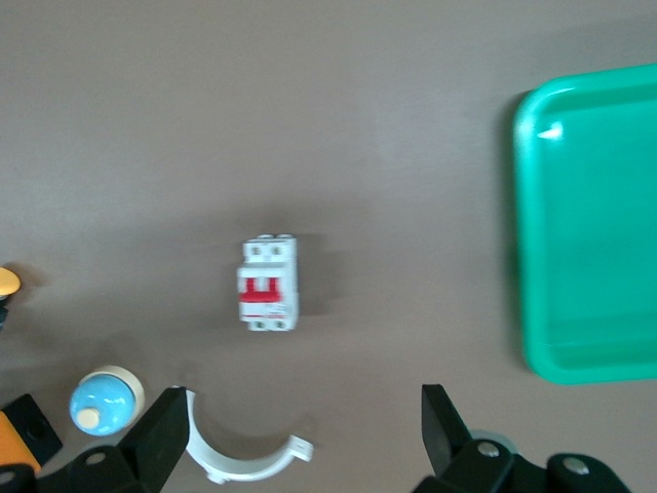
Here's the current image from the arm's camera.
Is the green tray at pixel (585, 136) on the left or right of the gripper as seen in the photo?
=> Right.
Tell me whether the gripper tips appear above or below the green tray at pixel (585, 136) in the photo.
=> Below.
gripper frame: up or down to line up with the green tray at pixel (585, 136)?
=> Up.
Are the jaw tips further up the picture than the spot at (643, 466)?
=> Yes.
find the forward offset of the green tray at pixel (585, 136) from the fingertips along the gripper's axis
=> 19.4 cm.
